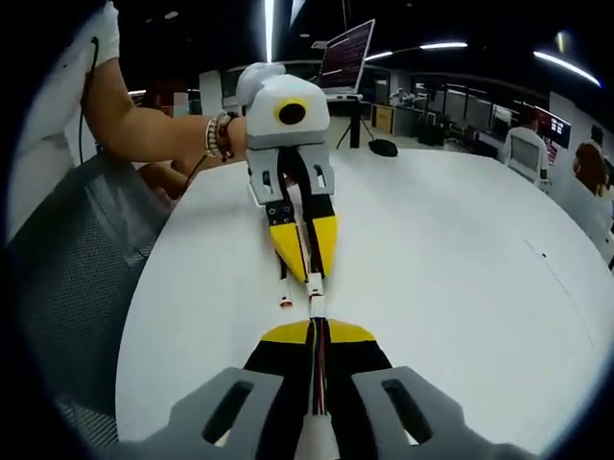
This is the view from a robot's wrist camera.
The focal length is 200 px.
Between the small orange-tipped plug @ x=285, y=303 and the point at x=480, y=220, the greater distance from the camera belongs to the point at x=480, y=220.
Between the point at x=439, y=121 and the point at x=170, y=292, the one lying at greater depth is the point at x=439, y=121.
The estimated distance from the point at x=480, y=220 to the point at x=439, y=121 is 503.5 cm.
From the white table @ x=460, y=278 to the small orange-tipped plug @ x=285, y=303 it is 18.1 cm.
The white table @ x=460, y=278 is at a depth of 17.0 cm.
The range from the camera to the point at x=292, y=195 is 31.3 cm.
